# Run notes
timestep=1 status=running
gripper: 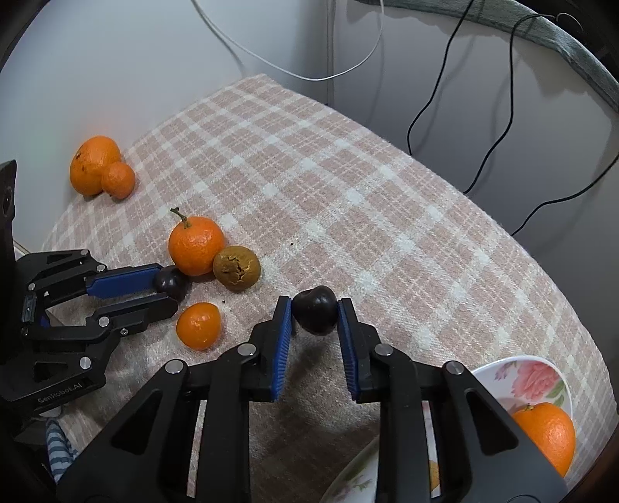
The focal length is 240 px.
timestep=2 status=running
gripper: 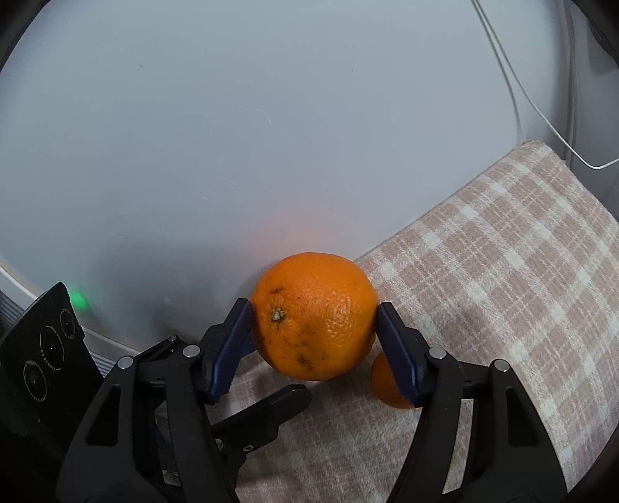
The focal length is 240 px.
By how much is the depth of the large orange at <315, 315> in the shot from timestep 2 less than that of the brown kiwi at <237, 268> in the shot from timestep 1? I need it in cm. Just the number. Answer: 2.4
